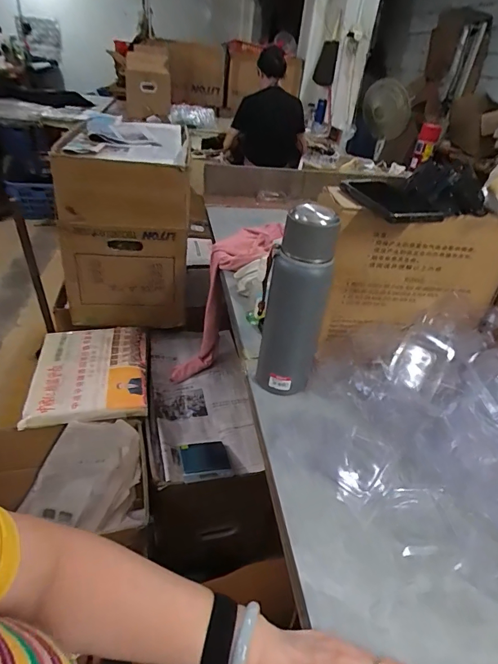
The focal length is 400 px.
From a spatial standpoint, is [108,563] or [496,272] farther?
[496,272]

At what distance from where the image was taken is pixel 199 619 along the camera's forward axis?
341mm

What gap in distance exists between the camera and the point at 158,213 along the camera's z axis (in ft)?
3.42

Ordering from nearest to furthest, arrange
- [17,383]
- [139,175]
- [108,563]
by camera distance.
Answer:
[108,563] → [139,175] → [17,383]

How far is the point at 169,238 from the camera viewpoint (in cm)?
108.6

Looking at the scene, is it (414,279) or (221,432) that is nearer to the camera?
(414,279)

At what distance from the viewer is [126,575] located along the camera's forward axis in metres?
0.35

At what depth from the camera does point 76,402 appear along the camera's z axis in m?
0.95

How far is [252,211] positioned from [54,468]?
3.400 ft

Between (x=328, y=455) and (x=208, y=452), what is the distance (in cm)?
51.1

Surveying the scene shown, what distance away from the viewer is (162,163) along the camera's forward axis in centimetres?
100.0

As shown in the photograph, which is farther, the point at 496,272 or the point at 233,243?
the point at 233,243

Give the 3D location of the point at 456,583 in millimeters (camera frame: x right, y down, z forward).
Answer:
(215, 262, 419)

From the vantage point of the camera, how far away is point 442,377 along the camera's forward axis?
571 millimetres

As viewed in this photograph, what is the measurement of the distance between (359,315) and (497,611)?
1.328 ft

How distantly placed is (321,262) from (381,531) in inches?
12.72

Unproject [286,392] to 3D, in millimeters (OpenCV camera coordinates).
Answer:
(59, 95, 631)

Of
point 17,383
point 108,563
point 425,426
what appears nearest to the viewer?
point 108,563

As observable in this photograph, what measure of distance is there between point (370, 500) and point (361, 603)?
0.369 feet

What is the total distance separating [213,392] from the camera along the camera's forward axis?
3.807ft

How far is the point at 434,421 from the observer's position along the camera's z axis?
1.783 ft

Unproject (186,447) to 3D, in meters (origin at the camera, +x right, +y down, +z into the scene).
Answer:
(-0.152, 0.279, 0.972)

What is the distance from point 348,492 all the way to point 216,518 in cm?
63.3
